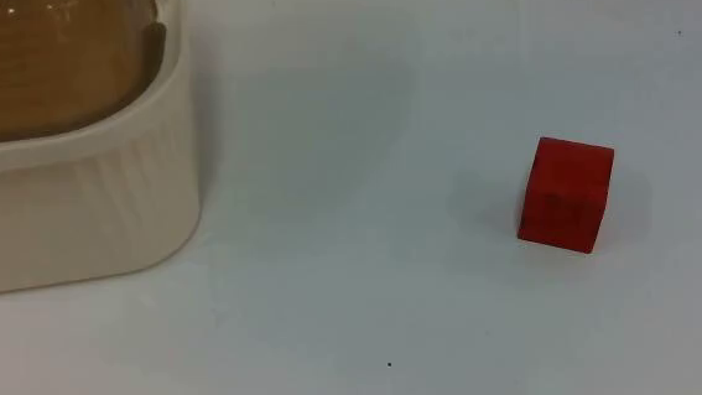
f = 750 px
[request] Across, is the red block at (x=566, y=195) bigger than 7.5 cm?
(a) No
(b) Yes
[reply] a
